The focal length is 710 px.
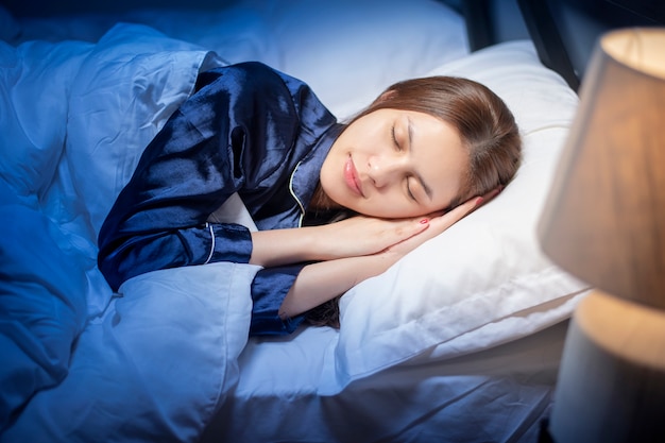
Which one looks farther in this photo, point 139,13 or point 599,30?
point 139,13

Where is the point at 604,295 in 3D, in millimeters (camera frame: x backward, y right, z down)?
(-864, 329, 90)

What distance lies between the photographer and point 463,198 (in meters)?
1.36

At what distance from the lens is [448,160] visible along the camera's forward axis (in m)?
1.30

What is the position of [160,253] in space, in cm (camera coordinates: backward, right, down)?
(-125, -30, 6)

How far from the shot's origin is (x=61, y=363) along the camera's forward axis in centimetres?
106

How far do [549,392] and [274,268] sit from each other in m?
0.52

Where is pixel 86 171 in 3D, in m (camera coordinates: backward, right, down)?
(-1.41, -0.49, -0.10)

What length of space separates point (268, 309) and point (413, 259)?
0.27 m

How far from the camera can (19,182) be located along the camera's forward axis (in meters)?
1.36

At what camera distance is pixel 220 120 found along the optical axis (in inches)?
53.9

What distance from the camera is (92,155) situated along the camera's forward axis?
1.40m

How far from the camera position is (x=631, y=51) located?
76 centimetres

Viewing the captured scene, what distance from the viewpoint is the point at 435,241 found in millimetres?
1212

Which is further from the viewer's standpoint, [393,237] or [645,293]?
[393,237]

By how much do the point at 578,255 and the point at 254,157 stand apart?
83 cm

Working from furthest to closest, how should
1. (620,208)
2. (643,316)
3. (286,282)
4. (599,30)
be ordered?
(599,30)
(286,282)
(643,316)
(620,208)

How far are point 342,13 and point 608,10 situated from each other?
784 mm

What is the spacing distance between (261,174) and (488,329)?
1.84 feet

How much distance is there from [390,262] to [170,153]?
453mm

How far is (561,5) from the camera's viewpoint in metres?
1.69

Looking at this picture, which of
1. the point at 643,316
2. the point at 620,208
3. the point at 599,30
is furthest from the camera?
the point at 599,30

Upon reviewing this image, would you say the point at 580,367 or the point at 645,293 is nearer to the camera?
the point at 645,293
